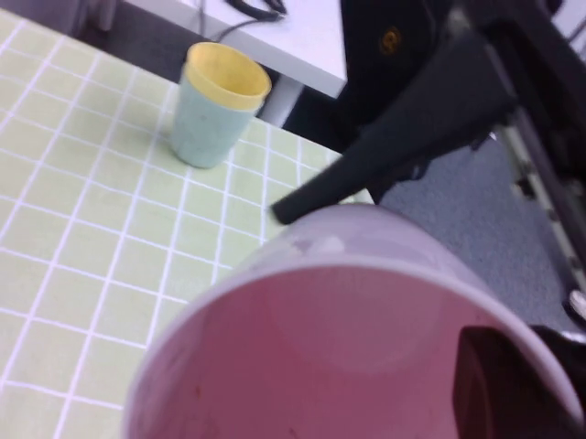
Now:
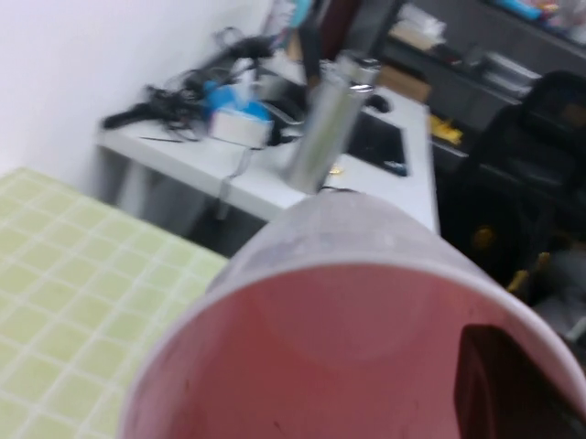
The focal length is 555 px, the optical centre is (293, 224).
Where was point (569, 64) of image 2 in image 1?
out of view
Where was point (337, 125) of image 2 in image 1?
out of view
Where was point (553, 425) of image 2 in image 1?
on the gripper
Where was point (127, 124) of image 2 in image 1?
out of view
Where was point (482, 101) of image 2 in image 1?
out of view
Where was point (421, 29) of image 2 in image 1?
out of view
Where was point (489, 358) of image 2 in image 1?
on the gripper
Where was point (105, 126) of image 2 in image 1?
out of view
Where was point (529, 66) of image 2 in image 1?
out of view
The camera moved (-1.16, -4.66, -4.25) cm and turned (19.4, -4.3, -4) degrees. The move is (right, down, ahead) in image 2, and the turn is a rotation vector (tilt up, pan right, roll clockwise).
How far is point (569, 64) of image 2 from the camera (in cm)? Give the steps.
In image 1: out of view, so can't triangulate
Estimated depth ≈ 235.6 cm
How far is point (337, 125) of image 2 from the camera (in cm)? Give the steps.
In image 1: out of view, so can't triangulate
Estimated depth ≈ 85.4 cm
